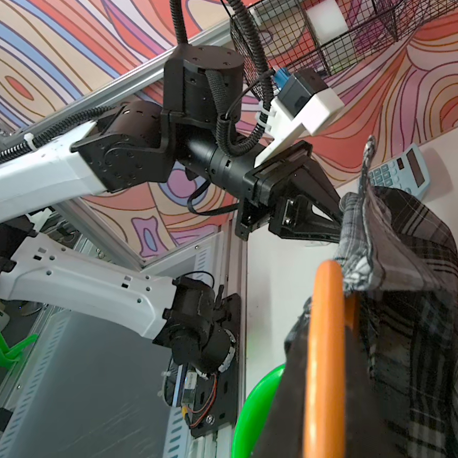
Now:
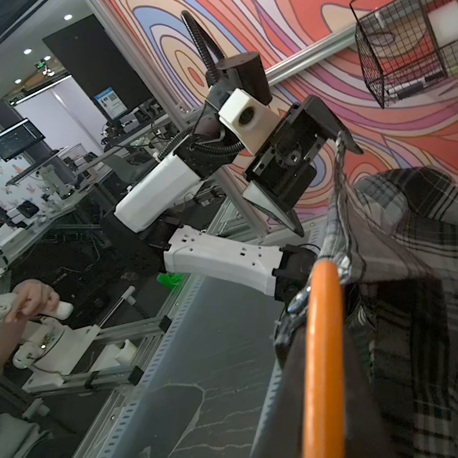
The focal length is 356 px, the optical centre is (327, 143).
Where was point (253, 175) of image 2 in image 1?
moved
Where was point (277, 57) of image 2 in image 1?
[135, 60]
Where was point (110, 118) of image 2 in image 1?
out of view
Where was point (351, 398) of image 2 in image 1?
on the gripper
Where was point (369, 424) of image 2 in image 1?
on the gripper
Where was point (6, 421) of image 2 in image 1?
out of view
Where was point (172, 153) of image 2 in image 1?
moved
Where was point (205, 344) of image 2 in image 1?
[67, 427]
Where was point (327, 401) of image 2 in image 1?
on the gripper
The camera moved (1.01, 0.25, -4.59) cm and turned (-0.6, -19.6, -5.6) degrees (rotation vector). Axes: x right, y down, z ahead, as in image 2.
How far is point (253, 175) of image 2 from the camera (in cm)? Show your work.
Match in image 1: it moved, so can't triangulate
Estimated depth: about 39.8 cm
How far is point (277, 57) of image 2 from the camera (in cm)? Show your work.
Match in image 1: (135, 60)
Lens distortion: small, but non-square pixels can throw off triangulation
Estimated depth: about 76.9 cm
